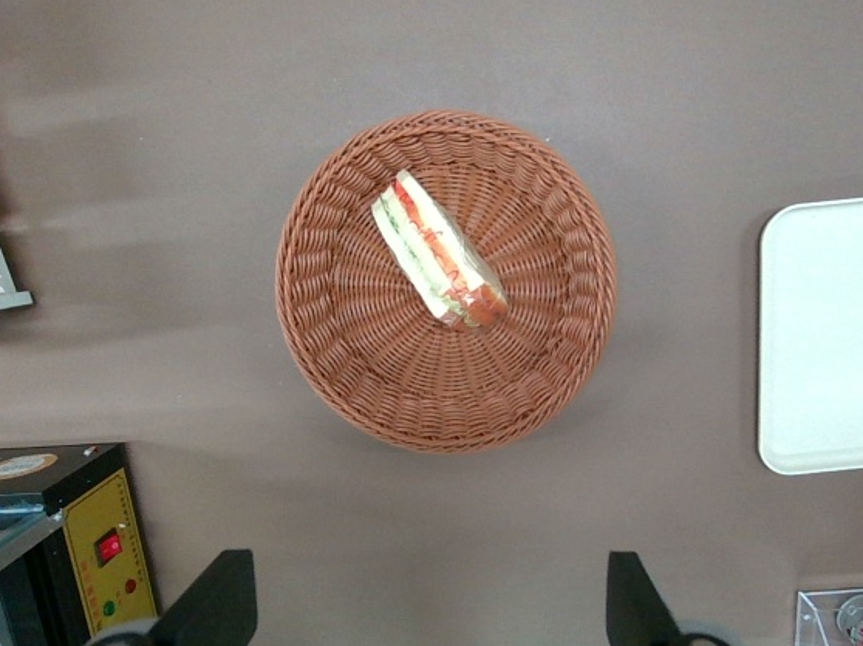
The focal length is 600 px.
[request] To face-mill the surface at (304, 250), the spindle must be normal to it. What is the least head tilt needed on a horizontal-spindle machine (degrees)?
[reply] 29
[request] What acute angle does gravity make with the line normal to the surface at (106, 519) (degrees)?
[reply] 90
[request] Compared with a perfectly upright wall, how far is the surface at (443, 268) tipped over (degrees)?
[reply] 50
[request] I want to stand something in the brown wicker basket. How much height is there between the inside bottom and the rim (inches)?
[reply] 2
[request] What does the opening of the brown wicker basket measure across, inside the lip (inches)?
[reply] 11
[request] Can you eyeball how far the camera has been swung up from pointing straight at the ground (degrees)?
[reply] 11
